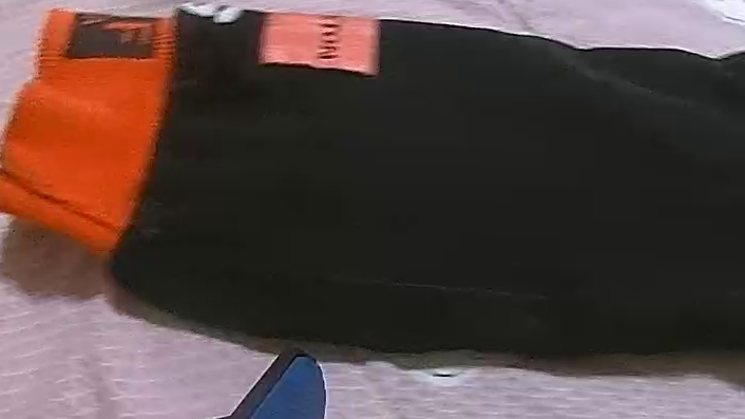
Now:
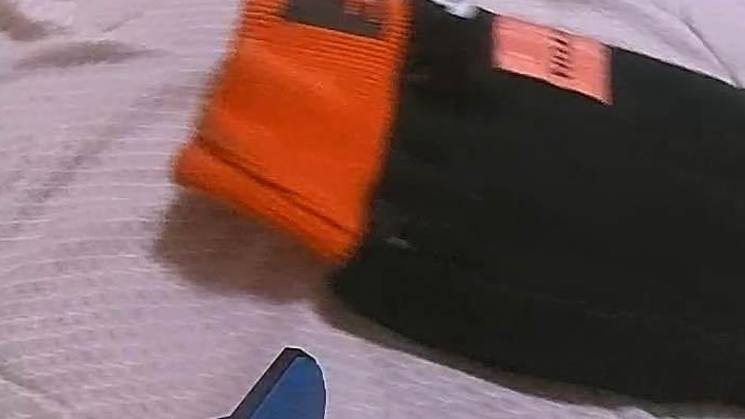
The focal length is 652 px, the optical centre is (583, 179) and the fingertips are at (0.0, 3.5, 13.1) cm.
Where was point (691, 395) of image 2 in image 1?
[443, 345]
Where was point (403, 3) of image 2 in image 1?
[172, 21]
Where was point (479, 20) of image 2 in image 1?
[246, 22]
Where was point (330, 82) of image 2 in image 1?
[105, 104]
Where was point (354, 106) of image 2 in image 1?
[126, 121]
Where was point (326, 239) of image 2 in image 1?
[102, 239]
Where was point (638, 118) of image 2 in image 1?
[406, 83]
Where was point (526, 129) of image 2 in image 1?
[292, 114]
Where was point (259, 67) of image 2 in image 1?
[43, 102]
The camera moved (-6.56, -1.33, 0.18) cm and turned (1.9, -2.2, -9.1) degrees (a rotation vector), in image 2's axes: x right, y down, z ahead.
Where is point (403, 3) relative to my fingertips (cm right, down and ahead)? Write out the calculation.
In image 1: (172, 21)
Lens distortion: too large to triangulate
Depth by eye ≈ 18.6 cm
Right of the camera ≈ -5.4 cm
Down from the camera ≈ -5.3 cm
Offset = (right, down, depth) − fingertips = (-5.4, -5.3, 18.6) − (0.0, 3.5, 13.1) = (-5.4, -8.8, 5.5) cm
Is that point where the fingertips would close? no
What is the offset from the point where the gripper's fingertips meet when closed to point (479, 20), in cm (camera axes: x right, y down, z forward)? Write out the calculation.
In image 1: (246, 22)
Lens distortion: too large to triangulate
Depth by eye ≈ 20.6 cm
Right of the camera ≈ -3.4 cm
Down from the camera ≈ -5.2 cm
Offset = (right, down, depth) − fingertips = (-3.4, -5.2, 20.6) − (0.0, 3.5, 13.1) = (-3.4, -8.7, 7.5) cm
Is that point where the fingertips would close? no
